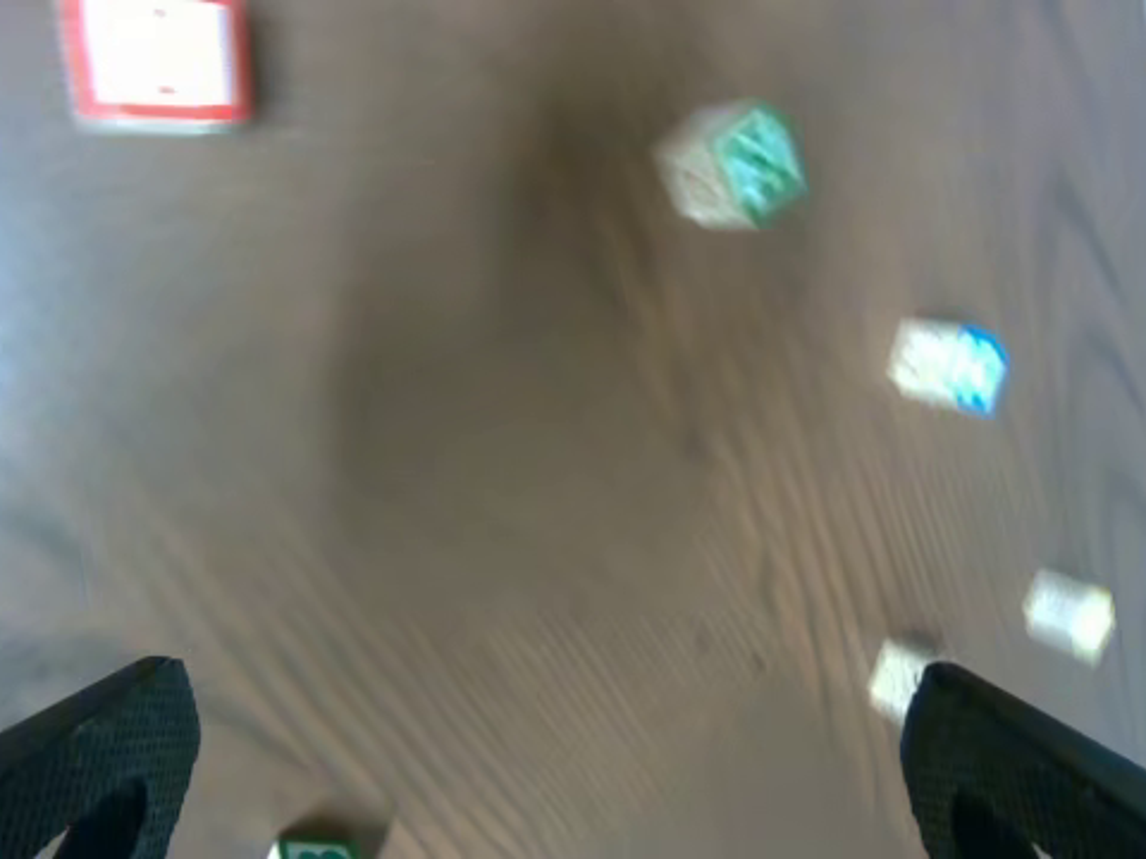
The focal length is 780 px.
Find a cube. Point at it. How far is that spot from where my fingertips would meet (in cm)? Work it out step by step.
Where the fingertips would meet: at (535, 704), depth ≈ 9.5 cm
Cube: at (731, 165), depth ≈ 25.5 cm
Ahead = object depth - fingertip depth = 25.5 - 9.5 = 16.0 cm
Right of the fingertips ≈ 6.3 cm
Down from the fingertips ≈ -12.1 cm
Distance = √(ahead² + right² + down²) = √(16.0² + 6.3² + (-12.1)²) = 21.0 cm
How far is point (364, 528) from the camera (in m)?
0.257
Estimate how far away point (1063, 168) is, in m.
0.384
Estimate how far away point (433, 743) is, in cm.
28.8
